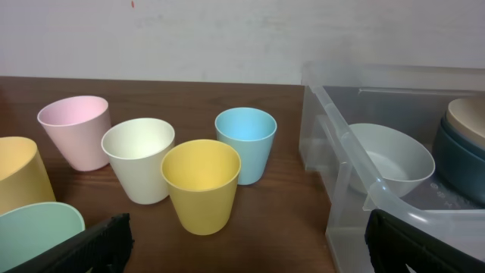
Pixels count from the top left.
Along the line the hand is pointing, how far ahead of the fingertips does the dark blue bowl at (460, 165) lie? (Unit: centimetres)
Estimated 18.8 cm.
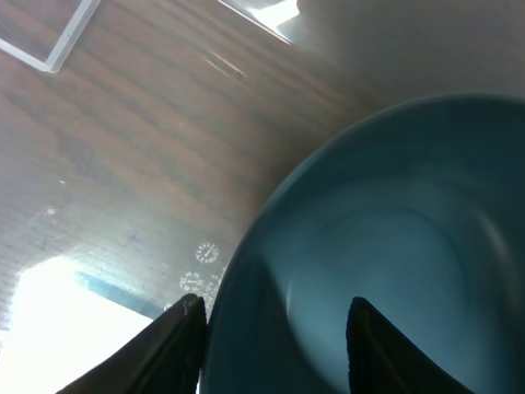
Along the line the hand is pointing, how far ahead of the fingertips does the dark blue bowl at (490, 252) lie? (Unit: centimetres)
Estimated 6.4 cm.
